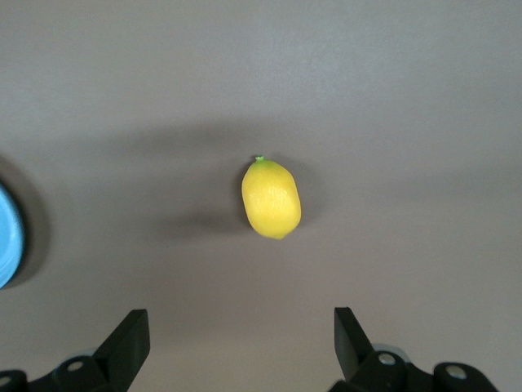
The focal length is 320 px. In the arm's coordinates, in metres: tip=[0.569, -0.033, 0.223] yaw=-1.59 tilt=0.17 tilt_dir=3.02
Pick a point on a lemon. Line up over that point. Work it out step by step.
Lemon: at (269, 189)
Spot straight below the gripper: (253, 209)
Error right in the picture ≈ 0.017 m
Error up in the picture ≈ 0.020 m
Picture right, in the arm's axes = (cos(yaw), sin(yaw)) = (cos(-1.59), sin(-1.59)) = (-0.019, -1.000)
Picture up, in the arm's axes = (-sin(yaw), cos(yaw)) = (1.000, -0.019)
Move = error right × picture right + error up × picture up = 0.017 × (-0.019, -1.000) + 0.020 × (1.000, -0.019) = (0.020, -0.017) m
New position = tip + move = (0.569, -0.033) + (0.020, -0.017) = (0.589, -0.050) m
Distance to move = √(0.020² + (-0.017)²) = 0.026 m
Lined up to begin with (within 0.02 m)? 0.026 ≥ 0.02, so no
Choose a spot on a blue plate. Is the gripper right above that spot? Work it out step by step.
Blue plate: at (11, 224)
Spot straight below the gripper: (253, 209)
Error right in the picture ≈ -0.290 m
Error up in the picture ≈ -0.031 m
Picture right, in the arm's axes = (cos(yaw), sin(yaw)) = (cos(-1.59), sin(-1.59)) = (-0.019, -1.000)
Picture up, in the arm's axes = (-sin(yaw), cos(yaw)) = (1.000, -0.019)
Move = error right × picture right + error up × picture up = -0.290 × (-0.019, -1.000) + (-0.031) × (1.000, -0.019) = (-0.025, 0.291) m
New position = tip + move = (0.569, -0.033) + (-0.025, 0.291) = (0.544, 0.258) m
Distance to move = √((-0.025)² + 0.291²) = 0.292 m
Lined up (within 0.02 m)? 0.292 ≥ 0.02, so no
